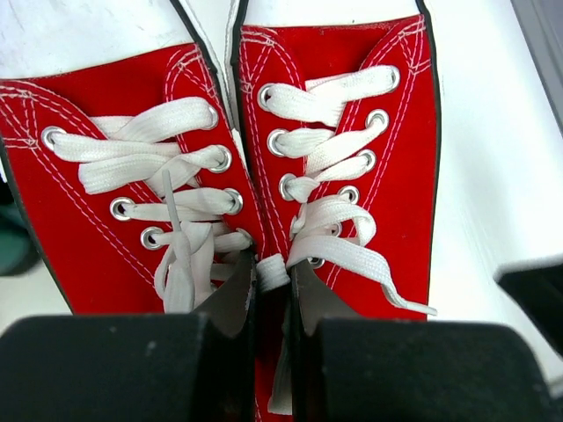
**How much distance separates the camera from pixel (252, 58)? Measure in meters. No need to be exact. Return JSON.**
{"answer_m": 0.12}

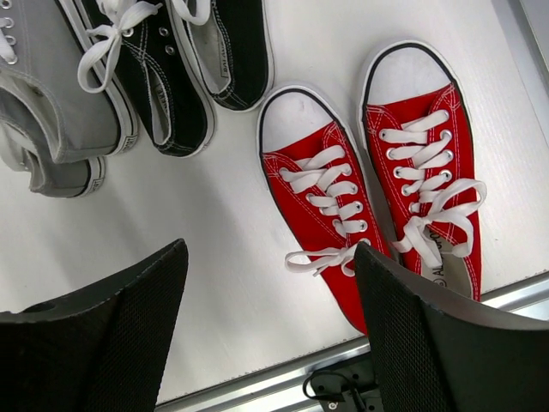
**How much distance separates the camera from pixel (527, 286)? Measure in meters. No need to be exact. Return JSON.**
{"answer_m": 0.31}

